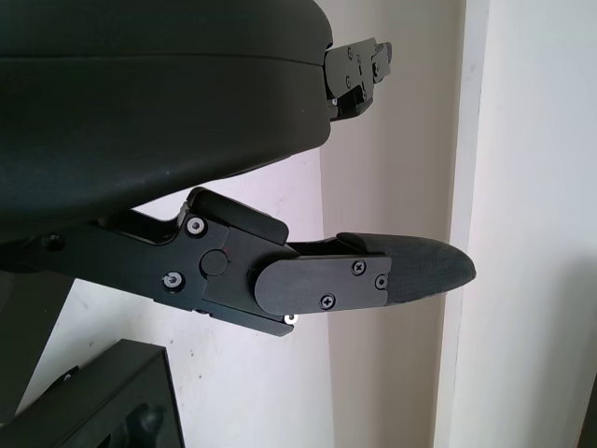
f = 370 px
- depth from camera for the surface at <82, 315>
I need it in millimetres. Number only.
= 206
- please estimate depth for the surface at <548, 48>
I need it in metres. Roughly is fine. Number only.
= 0.42
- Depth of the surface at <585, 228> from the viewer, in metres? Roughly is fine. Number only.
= 0.48
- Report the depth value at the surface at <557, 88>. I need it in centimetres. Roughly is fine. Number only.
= 43
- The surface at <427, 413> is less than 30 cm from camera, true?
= nope
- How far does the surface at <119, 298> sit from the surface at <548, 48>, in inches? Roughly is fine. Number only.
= 20
